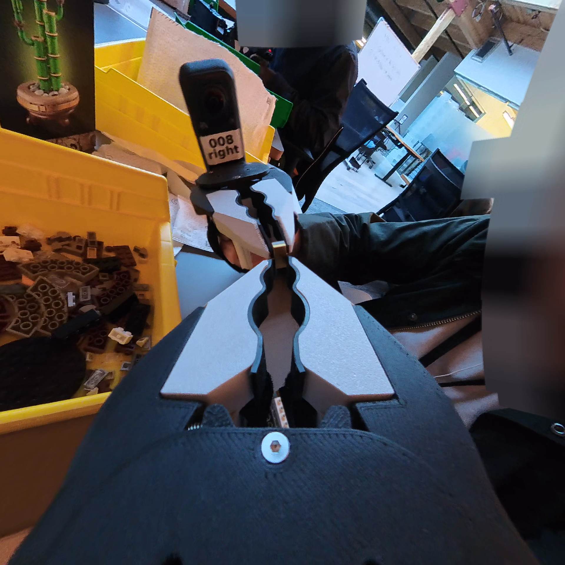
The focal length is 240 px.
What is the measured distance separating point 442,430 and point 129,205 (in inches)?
12.18

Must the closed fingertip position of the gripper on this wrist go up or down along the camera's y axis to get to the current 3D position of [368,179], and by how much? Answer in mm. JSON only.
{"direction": "up", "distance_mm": 1929}

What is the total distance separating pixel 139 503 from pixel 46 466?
0.679 feet

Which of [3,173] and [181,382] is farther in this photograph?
[3,173]

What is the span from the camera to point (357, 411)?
61 millimetres

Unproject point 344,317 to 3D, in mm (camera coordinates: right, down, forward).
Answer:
(23, 13, 89)

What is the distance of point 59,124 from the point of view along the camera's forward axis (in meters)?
0.292

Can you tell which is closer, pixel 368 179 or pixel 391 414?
pixel 391 414

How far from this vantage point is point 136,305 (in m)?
0.239

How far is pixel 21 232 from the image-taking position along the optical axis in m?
0.228

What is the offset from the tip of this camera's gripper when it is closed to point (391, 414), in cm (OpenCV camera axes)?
(2.8, 4.8, -9.3)

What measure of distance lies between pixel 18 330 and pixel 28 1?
288 millimetres

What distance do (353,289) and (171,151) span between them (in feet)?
1.492

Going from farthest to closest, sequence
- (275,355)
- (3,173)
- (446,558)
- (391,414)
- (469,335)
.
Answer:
(469,335), (275,355), (3,173), (391,414), (446,558)

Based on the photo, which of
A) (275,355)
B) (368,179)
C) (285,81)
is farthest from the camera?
(368,179)

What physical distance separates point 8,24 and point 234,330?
353mm

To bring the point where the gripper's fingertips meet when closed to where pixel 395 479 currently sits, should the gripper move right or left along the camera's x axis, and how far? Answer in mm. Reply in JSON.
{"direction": "right", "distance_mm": 22}

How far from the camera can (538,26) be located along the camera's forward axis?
423.6 centimetres

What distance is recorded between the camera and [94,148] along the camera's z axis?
357mm

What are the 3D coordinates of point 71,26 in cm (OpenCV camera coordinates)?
(-22.0, -26.6, 24.6)

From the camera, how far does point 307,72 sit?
87.4cm

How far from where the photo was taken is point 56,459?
0.560 ft

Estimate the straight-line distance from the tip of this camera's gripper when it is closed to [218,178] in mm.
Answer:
124

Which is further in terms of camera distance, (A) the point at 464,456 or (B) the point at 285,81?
(B) the point at 285,81

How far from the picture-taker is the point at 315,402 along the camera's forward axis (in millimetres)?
71

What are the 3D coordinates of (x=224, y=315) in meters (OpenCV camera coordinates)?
(-0.022, 0.013, 0.091)

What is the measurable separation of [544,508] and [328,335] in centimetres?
35.2
